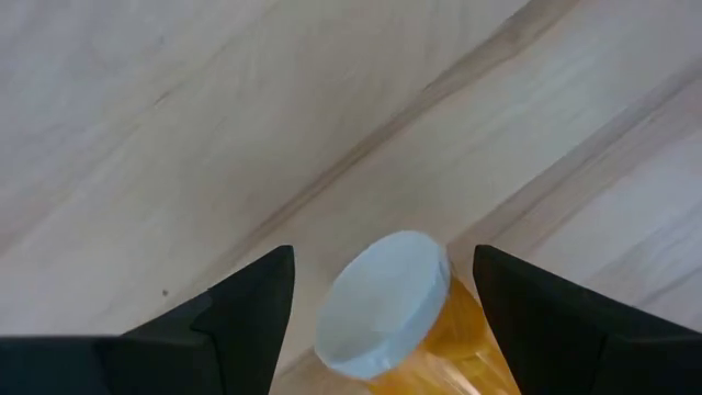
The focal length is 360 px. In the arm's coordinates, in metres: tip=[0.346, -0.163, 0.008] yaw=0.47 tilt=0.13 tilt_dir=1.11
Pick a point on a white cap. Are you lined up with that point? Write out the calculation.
White cap: at (383, 305)
Where the gripper would land: (386, 263)
Gap right in the picture ≈ -0.003 m
Gap up in the picture ≈ -0.008 m
Picture right, in the arm's axes = (cos(yaw), sin(yaw)) = (cos(0.47), sin(0.47)) = (0.892, 0.453)
Picture up, in the arm's axes = (-sin(yaw), cos(yaw)) = (-0.453, 0.892)
Move = gap right × picture right + gap up × picture up = -0.003 × (0.892, 0.453) + (-0.008) × (-0.453, 0.892) = (0.001, -0.008) m
New position = tip + move = (0.346, -0.163) + (0.001, -0.008) = (0.347, -0.171) m
Length of the move = √(0.001² + (-0.008)²) = 0.008 m
Lined up (within 0.02 m)? 0.008 < 0.02, so yes
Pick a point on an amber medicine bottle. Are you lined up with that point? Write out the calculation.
Amber medicine bottle: at (455, 346)
Where the gripper would land: (386, 263)
Gap right in the picture ≈ 0.019 m
Gap up in the picture ≈ -0.022 m
Picture right, in the arm's axes = (cos(yaw), sin(yaw)) = (cos(0.47), sin(0.47)) = (0.892, 0.453)
Picture up, in the arm's axes = (-sin(yaw), cos(yaw)) = (-0.453, 0.892)
Move = gap right × picture right + gap up × picture up = 0.019 × (0.892, 0.453) + (-0.022) × (-0.453, 0.892) = (0.027, -0.011) m
New position = tip + move = (0.346, -0.163) + (0.027, -0.011) = (0.373, -0.174) m
Length of the move = √(0.027² + (-0.011)²) = 0.029 m
Lined up (within 0.02 m)? 0.029 ≥ 0.02, so no
